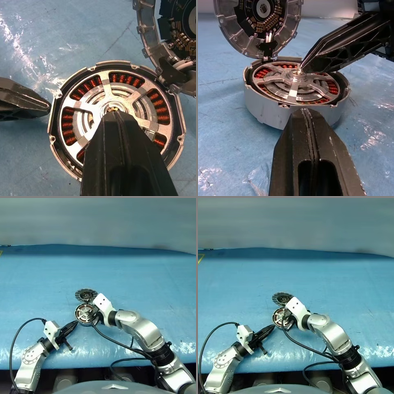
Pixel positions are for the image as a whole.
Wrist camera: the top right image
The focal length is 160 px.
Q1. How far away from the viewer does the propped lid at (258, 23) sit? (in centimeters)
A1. 15.0 centimeters

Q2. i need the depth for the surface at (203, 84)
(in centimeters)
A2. 17.1 centimeters

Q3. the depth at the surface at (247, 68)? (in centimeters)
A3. 14.4 centimeters

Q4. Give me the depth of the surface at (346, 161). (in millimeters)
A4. 61 millimeters

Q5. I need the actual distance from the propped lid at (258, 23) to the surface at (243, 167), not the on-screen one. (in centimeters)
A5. 12.5 centimeters

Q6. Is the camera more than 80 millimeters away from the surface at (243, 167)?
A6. yes

